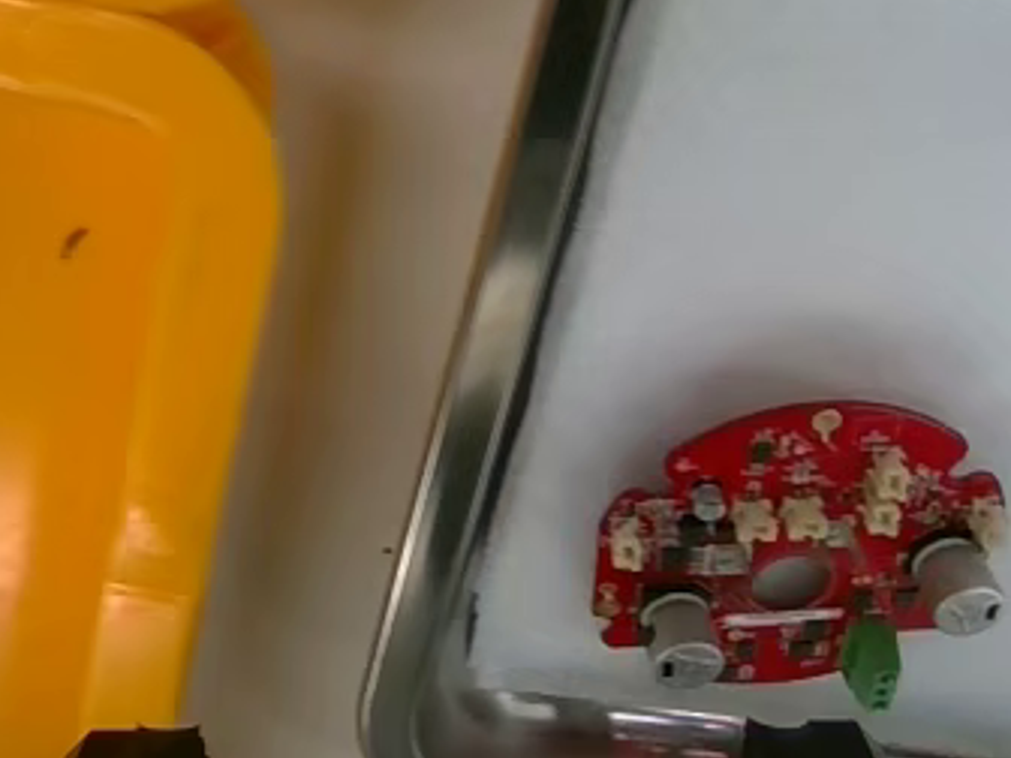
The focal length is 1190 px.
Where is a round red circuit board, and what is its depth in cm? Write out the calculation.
Pixel: (783, 539)
Endpoints: (602, 623), (954, 472)
Size in the image = √((954 − 602)² + (623 − 472)²) = 383 px
Actual size ≈ 8.6 cm
Distance from the camera = focal length × actual size ÷ size in the image = 1190 × 8.6 ÷ 383 = 26.7 cm
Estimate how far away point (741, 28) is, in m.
0.23
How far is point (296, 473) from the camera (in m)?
0.26
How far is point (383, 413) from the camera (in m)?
0.26
